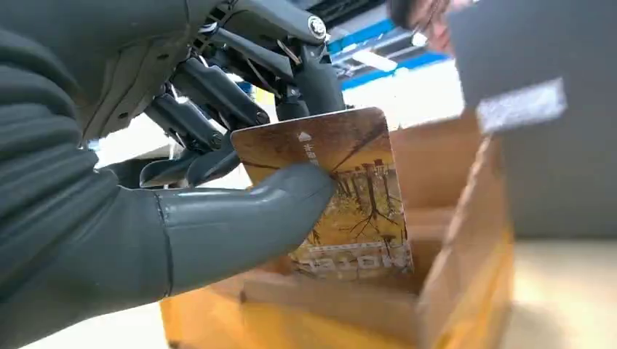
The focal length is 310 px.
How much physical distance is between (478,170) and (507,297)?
0.321 feet

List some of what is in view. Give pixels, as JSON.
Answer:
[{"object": "card", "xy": [348, 199]}]

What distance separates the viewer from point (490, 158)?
18.6 cm

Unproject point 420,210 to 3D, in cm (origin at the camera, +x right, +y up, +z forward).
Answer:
(7.7, -2.5, 22.5)

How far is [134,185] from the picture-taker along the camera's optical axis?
935 mm

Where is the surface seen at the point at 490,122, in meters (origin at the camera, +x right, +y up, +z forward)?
(0.169, 0.051, 0.296)

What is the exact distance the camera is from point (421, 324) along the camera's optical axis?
0.351ft

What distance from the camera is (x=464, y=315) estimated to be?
0.450 feet

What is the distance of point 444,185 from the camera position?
8.38 inches

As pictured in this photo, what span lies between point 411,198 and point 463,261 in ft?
0.301

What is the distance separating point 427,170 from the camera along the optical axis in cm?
21.8

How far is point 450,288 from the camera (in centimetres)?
12.5

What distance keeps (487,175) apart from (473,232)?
0.043m

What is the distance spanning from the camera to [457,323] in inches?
5.10

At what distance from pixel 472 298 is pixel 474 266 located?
0.58 inches
